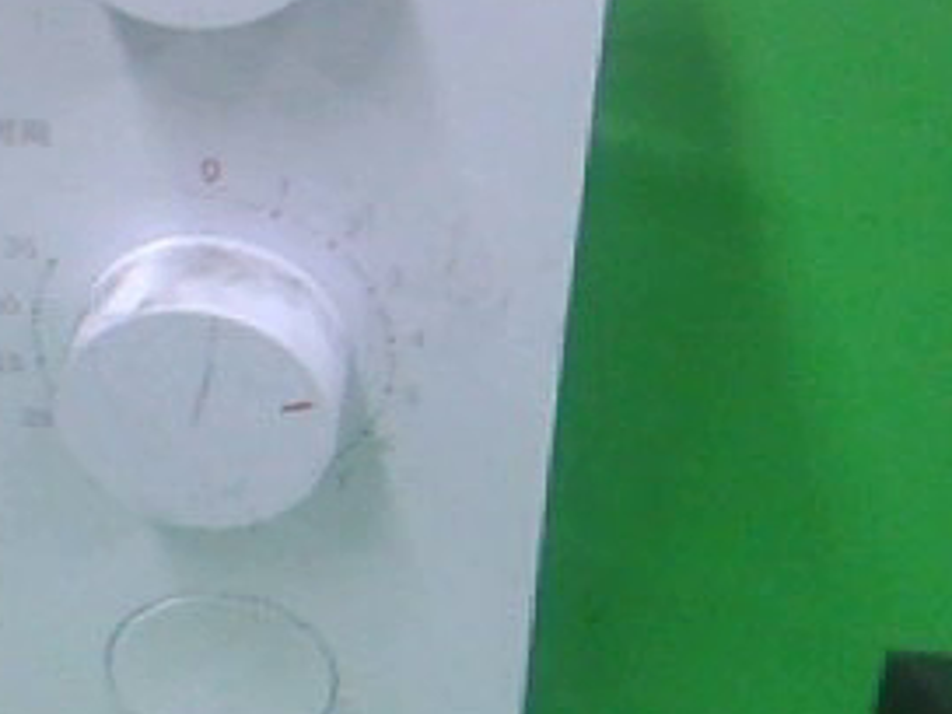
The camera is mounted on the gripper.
The timer dial or the round button, which one's closer? the timer dial
What's the actual width across the timer dial? No need to be exact. 4 cm
